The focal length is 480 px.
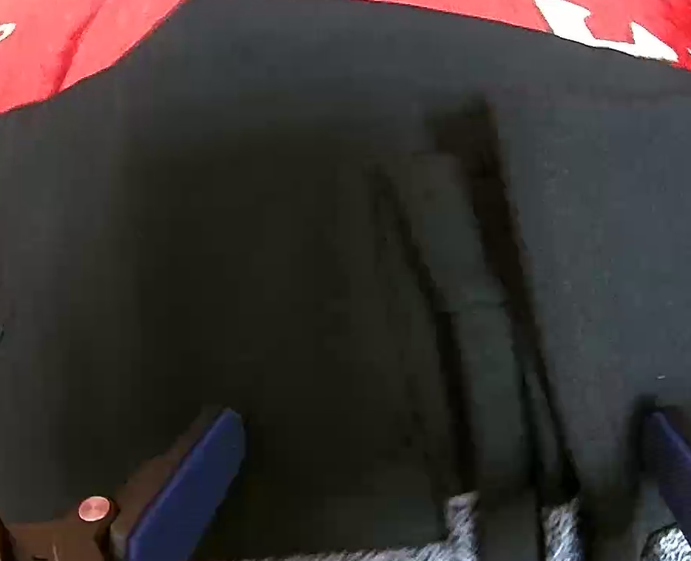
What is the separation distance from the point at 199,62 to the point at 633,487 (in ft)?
0.557

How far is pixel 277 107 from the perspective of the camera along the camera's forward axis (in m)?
0.126

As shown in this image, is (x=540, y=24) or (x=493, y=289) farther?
(x=540, y=24)

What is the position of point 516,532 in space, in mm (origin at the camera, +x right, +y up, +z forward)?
(39, -62, 99)

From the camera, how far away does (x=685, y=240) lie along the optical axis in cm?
10.3

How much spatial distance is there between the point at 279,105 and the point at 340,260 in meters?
0.048

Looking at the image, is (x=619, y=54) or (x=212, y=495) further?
(x=619, y=54)

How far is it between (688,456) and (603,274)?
49mm

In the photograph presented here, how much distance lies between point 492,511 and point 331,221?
3.21 inches

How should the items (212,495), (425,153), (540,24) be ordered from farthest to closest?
1. (540,24)
2. (425,153)
3. (212,495)

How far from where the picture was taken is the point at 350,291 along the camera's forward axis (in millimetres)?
115

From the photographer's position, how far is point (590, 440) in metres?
0.097

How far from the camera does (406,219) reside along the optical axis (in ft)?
0.377

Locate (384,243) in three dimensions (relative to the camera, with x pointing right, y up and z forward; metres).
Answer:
(0.010, 0.009, 0.116)

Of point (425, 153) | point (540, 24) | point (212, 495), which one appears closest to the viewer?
point (212, 495)

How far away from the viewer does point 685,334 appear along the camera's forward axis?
0.099 metres

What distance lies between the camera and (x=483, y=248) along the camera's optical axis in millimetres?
111

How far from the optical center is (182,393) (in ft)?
0.382

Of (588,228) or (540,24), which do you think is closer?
(588,228)

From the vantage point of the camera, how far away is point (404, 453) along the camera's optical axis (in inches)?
4.24

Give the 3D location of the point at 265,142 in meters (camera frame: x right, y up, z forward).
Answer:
(-0.023, 0.037, 0.125)

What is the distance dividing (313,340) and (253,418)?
2.5cm
